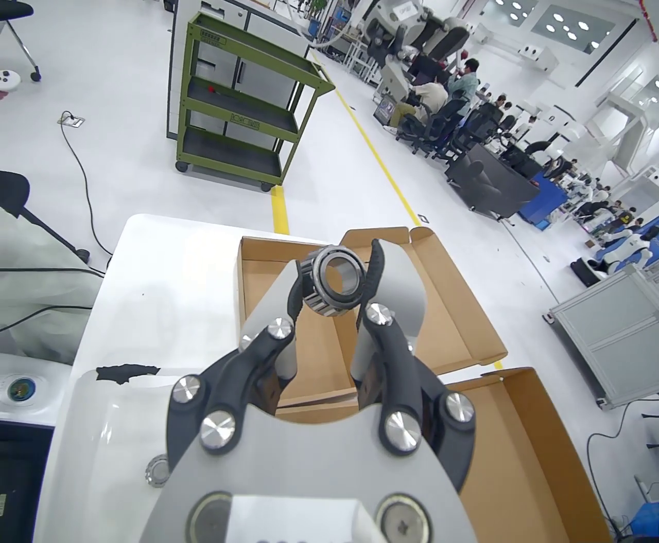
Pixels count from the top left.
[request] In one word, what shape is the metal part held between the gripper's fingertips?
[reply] Cylindrical
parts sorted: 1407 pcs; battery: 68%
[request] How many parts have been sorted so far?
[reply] 1407 pcs
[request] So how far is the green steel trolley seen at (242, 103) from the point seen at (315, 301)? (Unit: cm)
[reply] 156.6cm
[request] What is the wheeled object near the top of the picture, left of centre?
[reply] A green three-tier cart
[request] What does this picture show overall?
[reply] A robot gripper holds a metal ring-shaped part over open cardboard boxes in a large, bright white workspace with people seated in the background.
